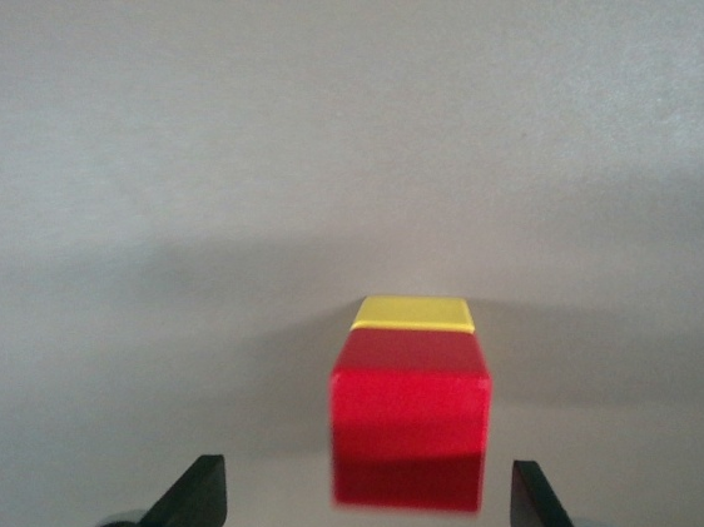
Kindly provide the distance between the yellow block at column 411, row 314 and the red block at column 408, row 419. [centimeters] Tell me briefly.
I'd say 7 centimeters.
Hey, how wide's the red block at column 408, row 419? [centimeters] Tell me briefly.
Just about 5 centimeters.
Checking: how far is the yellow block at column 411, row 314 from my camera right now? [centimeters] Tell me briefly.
I'd estimate 21 centimeters.
